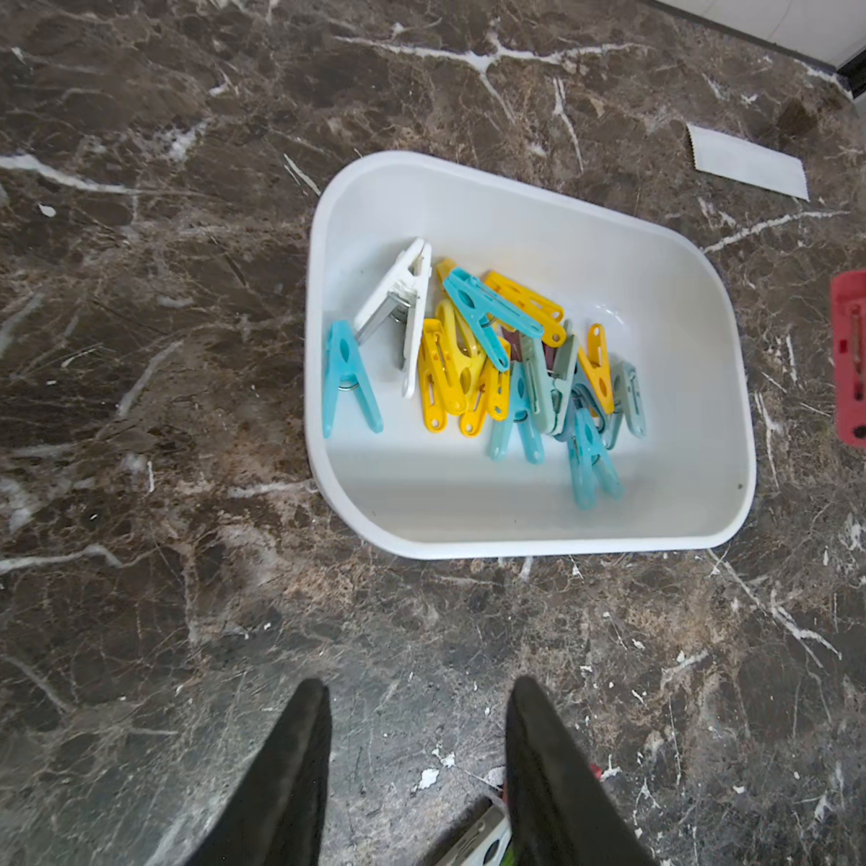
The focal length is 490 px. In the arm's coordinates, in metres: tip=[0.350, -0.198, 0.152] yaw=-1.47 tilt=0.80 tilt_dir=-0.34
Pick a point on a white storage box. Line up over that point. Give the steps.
White storage box: at (420, 491)
Spot straight below the gripper: (293, 623)
Offset right in the image ≈ 0.061 m
Offset up in the image ≈ 0.058 m
Image right, in the arm's axes = (cos(yaw), sin(yaw)) = (cos(-1.47), sin(-1.47)) = (0.101, -0.995)
Image up, in the arm's axes = (-sin(yaw), cos(yaw)) = (0.995, 0.101)
Move = offset right × image right + offset up × image up = 0.061 × (0.101, -0.995) + 0.058 × (0.995, 0.101) = (0.064, -0.055) m
New position = tip + move = (0.350, -0.198) + (0.064, -0.055) = (0.414, -0.253) m
Length of the move = √(0.064² + (-0.055)²) = 0.084 m
Lined up before the move (within 0.02 m)? 0.084 ≥ 0.02, so no
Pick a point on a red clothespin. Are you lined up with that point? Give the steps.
Red clothespin: at (858, 299)
Spot straight below the gripper: (293, 623)
Offset right in the image ≈ 0.158 m
Offset up in the image ≈ 0.106 m
Image right, in the arm's axes = (cos(yaw), sin(yaw)) = (cos(-1.47), sin(-1.47)) = (0.101, -0.995)
Image up, in the arm's axes = (-sin(yaw), cos(yaw)) = (0.995, 0.101)
Move = offset right × image right + offset up × image up = 0.158 × (0.101, -0.995) + 0.106 × (0.995, 0.101) = (0.121, -0.147) m
New position = tip + move = (0.350, -0.198) + (0.121, -0.147) = (0.471, -0.345) m
Length of the move = √(0.121² + (-0.147)²) = 0.190 m
Lined up (within 0.02 m)? 0.190 ≥ 0.02, so no
